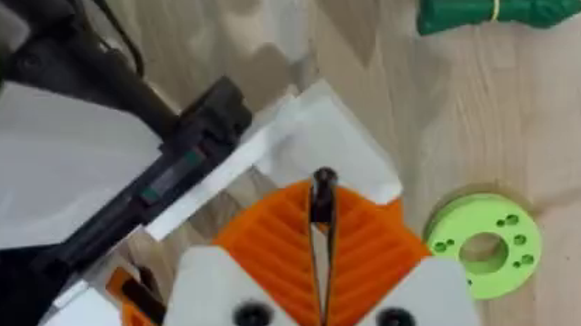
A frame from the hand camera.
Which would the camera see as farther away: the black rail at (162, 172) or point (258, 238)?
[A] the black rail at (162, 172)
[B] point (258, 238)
A

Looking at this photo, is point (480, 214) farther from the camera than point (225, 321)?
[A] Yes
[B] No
A

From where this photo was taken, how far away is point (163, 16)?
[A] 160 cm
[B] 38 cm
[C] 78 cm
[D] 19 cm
B

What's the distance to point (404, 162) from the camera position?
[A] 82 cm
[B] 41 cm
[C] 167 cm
B

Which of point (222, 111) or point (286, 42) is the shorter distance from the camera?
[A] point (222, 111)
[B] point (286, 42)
A

